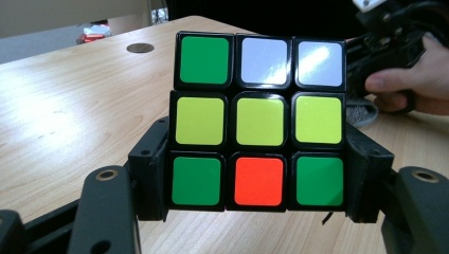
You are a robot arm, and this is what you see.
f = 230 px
- the multicoloured plastic puzzle cube depth from viewpoint: 8.1 centimetres
- estimated width of the multicoloured plastic puzzle cube: 6.2 centimetres
